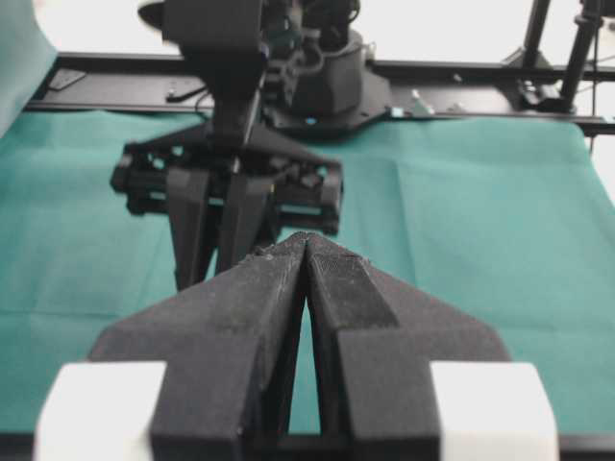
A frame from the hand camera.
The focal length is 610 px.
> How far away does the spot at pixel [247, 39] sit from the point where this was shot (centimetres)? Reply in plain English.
Measured from the camera, the spot at pixel [247, 39] is 26.9 cm away.
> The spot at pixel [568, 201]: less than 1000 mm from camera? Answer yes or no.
yes
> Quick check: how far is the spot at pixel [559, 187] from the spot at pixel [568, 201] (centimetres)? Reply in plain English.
The distance of the spot at pixel [559, 187] from the spot at pixel [568, 201] is about 2.0 cm.
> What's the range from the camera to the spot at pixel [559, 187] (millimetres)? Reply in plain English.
The range from the camera to the spot at pixel [559, 187] is 590 mm.
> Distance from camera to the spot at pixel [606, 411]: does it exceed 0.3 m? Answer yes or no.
yes
